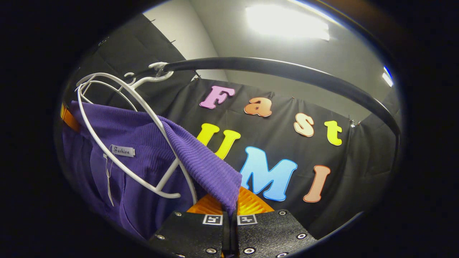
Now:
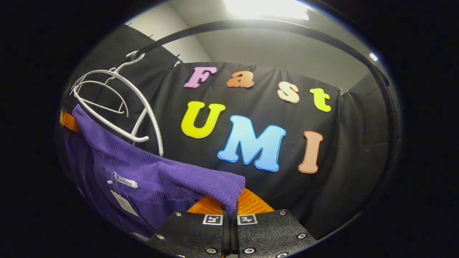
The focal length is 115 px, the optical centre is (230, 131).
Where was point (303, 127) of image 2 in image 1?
[313, 161]
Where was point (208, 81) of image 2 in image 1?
[225, 103]
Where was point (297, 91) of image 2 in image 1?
[312, 124]
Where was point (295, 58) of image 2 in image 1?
[308, 84]
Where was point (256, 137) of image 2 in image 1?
[269, 169]
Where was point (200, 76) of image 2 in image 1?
[217, 96]
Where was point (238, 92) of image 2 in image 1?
[255, 120]
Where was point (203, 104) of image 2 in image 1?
[217, 129]
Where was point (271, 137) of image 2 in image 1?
[283, 170]
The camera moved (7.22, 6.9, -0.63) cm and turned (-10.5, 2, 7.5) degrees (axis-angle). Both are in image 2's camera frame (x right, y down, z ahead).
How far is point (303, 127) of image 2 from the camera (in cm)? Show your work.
In image 1: (313, 161)
Lens distortion: too large to triangulate
Estimated depth ≈ 62.4 cm
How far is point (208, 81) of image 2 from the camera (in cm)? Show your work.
In image 1: (225, 103)
Lens distortion: too large to triangulate
Estimated depth ≈ 87.7 cm
